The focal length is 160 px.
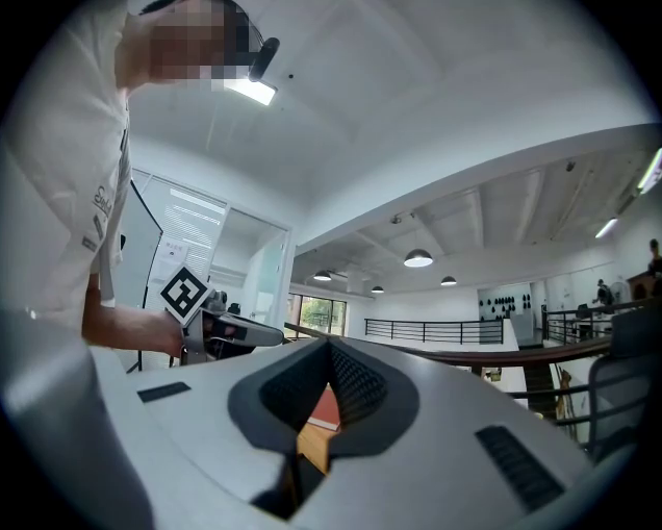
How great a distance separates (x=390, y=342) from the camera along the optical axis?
6.547m

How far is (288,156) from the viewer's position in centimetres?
237.6

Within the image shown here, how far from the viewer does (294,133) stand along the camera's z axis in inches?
77.90

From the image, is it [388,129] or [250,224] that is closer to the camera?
[388,129]

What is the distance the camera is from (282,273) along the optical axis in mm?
2183

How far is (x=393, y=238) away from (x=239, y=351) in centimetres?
510.0

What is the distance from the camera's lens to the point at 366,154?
1.779m

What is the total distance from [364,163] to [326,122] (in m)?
0.913

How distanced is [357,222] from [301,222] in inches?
47.58

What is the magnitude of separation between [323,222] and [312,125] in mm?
1499

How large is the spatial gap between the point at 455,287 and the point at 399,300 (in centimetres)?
251.4

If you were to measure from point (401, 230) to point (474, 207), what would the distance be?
2.032 meters

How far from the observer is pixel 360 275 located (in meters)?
5.660

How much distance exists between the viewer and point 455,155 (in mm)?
863

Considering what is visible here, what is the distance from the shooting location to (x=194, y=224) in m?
1.500

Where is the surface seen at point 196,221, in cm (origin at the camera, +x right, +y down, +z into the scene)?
(-162.5, -52.0, 152.0)

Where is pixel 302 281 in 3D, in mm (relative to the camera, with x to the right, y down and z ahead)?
(-1011, 590, 5490)

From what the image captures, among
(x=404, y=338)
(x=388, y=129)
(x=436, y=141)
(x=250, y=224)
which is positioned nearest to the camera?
(x=436, y=141)

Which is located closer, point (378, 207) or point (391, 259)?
point (378, 207)

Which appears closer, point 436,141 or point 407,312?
point 436,141

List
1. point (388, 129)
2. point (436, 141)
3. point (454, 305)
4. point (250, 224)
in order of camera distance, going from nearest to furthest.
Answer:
point (436, 141) → point (388, 129) → point (250, 224) → point (454, 305)

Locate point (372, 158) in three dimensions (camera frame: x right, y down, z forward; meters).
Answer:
(0.500, -1.294, 1.665)

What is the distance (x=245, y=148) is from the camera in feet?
6.583
